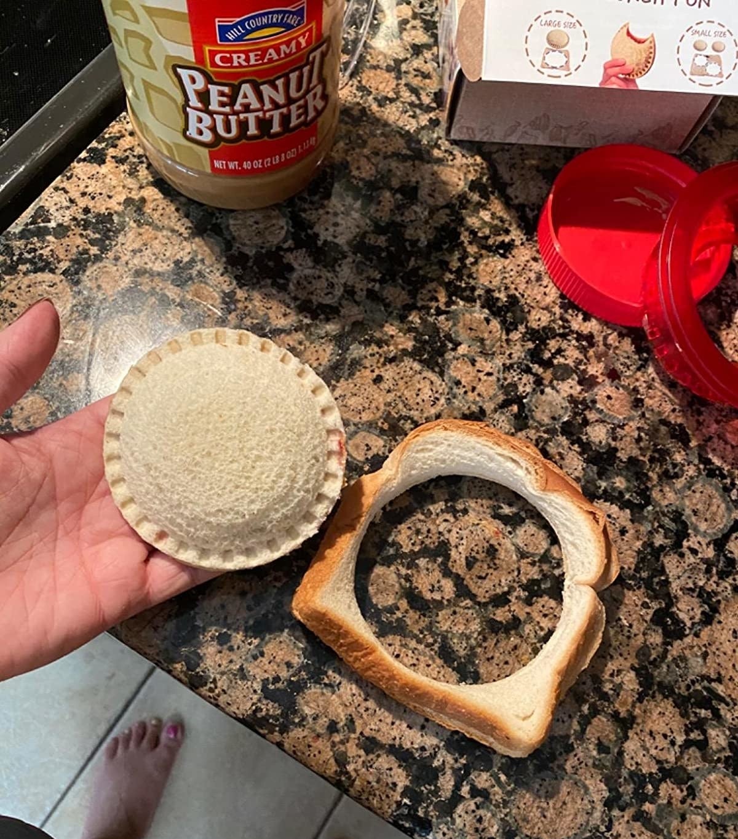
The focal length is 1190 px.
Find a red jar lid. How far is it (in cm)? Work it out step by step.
Position in the image: (617, 229)
Edges: (617, 145), (617, 323)
Span in pixels = 323 - 145 = 178 px
Actual span ≈ 7.9 cm
Depth = focal length × actual span / span in pixels = 1190 × 7.9 / 178 = 52.8 cm
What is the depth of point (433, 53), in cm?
56.4
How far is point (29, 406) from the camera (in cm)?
49.1
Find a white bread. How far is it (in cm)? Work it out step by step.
Position in the image: (581, 608)
Edges: (408, 437), (536, 747)
Span in pixels = √((536 - 408)² + (747 - 437)²) = 335 px
Actual span ≈ 13.0 cm
Depth = focal length × actual span / span in pixels = 1190 × 13.0 / 335 = 46.2 cm
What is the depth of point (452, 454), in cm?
47.7
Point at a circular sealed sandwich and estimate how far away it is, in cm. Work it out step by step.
Position in the image: (223, 449)
Edges: (124, 381), (325, 516)
Span in pixels = √((325 - 124)² + (516 - 381)²) = 242 px
Actual span ≈ 8.8 cm
Depth = focal length × actual span / span in pixels = 1190 × 8.8 / 242 = 43.3 cm
